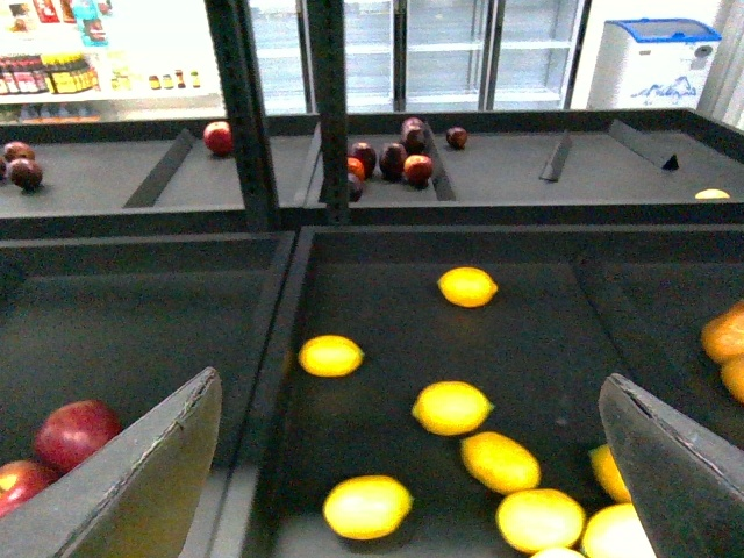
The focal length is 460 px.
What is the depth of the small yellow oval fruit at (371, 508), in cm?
46.0
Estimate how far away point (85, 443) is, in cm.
50.2
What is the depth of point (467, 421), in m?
0.537
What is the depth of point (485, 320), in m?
0.756
